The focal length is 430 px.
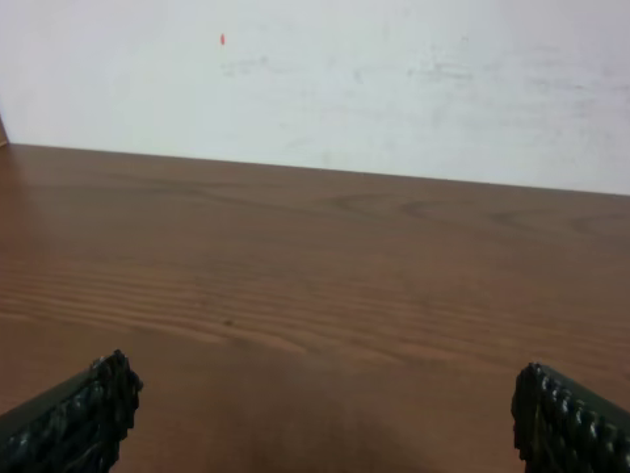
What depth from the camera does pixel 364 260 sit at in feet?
1.394

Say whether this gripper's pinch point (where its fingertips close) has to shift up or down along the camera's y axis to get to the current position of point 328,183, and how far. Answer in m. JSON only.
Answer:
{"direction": "up", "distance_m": 0.105}

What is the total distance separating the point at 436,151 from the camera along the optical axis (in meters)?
0.578

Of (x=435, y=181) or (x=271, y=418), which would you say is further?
(x=435, y=181)

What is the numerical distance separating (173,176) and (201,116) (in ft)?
0.308

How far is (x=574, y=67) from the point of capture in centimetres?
50.4

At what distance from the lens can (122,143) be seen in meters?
0.629

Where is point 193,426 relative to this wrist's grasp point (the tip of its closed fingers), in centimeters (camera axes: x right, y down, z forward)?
(-7.7, 8.4, 17.1)

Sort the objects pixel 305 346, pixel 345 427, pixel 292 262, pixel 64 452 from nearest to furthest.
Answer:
pixel 64 452, pixel 345 427, pixel 305 346, pixel 292 262

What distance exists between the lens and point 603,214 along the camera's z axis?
52.7cm

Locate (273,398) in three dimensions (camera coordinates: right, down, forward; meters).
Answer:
(-0.027, 0.108, 0.285)

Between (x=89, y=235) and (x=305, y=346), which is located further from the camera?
(x=89, y=235)

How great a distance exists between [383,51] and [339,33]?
59mm

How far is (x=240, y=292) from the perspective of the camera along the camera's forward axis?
0.376 m

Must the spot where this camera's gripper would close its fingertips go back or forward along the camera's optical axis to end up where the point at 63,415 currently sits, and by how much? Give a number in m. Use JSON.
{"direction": "back", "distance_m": 0.017}

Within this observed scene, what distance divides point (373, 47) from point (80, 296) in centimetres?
42.2

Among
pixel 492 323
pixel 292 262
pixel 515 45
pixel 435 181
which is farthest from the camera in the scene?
pixel 435 181

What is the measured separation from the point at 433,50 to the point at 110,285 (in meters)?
0.444

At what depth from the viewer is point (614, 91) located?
51.1 centimetres

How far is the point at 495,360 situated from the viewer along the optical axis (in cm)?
32.0

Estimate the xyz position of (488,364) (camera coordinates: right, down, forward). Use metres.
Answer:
(0.131, 0.096, 0.316)

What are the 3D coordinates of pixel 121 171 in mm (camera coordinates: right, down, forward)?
(-262, -88, 584)

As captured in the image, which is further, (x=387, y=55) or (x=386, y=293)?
(x=387, y=55)

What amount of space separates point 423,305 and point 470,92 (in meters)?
0.309

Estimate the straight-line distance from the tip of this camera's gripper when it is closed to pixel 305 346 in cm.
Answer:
23.6

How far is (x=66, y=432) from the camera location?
0.079m

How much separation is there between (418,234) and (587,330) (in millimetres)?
185
